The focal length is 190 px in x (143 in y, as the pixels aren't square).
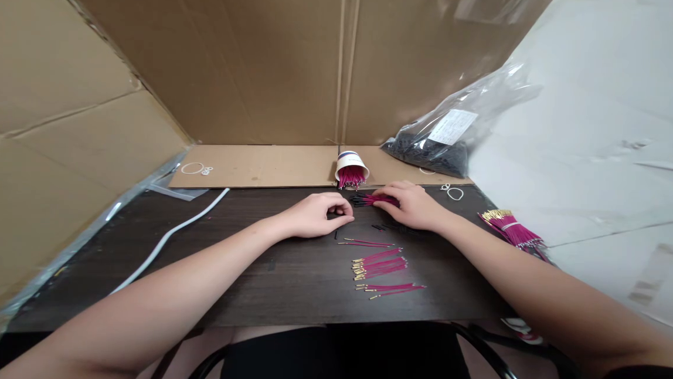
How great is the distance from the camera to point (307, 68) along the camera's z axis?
1.214 ft

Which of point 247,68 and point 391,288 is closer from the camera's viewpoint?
point 391,288

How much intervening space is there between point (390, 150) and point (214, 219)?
0.46 meters

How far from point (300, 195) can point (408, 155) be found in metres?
0.29

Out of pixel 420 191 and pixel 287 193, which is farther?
pixel 287 193

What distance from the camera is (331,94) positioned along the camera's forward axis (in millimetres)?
417

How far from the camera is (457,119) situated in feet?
1.21

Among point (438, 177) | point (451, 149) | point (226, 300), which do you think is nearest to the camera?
point (226, 300)

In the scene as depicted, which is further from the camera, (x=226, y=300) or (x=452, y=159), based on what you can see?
(x=452, y=159)

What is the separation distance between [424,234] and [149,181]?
1.984ft

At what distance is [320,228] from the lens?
30.2 cm

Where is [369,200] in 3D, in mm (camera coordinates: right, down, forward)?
(72, 33, 395)

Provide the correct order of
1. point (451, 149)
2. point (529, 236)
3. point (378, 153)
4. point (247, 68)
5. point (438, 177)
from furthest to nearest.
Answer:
point (378, 153) > point (438, 177) > point (451, 149) > point (247, 68) > point (529, 236)

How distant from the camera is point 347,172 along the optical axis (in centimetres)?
43.2

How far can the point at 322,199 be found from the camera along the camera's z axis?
1.037 ft

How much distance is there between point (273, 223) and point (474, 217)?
407mm

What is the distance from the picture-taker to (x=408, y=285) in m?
0.27

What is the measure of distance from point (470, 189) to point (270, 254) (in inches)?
19.31

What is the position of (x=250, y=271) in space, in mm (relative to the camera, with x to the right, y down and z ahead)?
(-135, 171, 289)

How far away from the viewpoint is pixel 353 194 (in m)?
0.41

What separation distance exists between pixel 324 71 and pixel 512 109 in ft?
1.23

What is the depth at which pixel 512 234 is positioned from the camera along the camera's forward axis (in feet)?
1.09

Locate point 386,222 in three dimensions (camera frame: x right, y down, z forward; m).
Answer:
(0.101, 0.087, 0.364)
